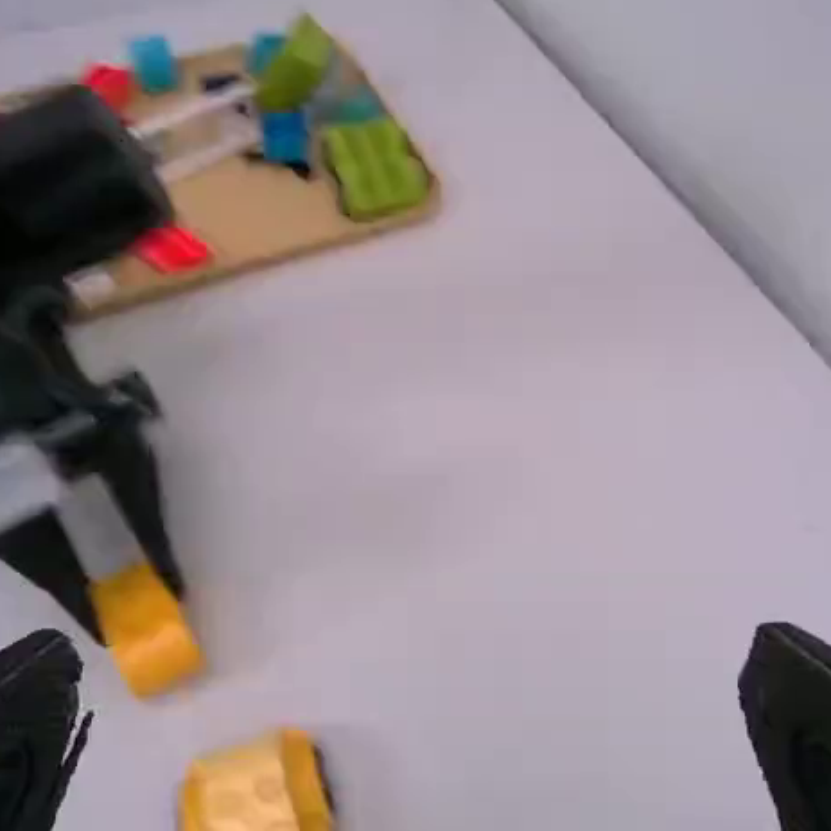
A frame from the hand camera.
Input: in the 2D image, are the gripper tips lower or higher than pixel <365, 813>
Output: higher
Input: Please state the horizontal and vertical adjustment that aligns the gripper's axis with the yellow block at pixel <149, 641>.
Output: left by 0.114 m, down by 0.151 m
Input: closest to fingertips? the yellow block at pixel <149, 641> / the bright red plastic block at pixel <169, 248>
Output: yellow block
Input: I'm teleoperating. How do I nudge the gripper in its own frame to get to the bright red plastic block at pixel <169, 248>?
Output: left by 0.164 m, down by 0.037 m, forward by 0.401 m
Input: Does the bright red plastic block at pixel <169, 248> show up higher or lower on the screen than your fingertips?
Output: higher
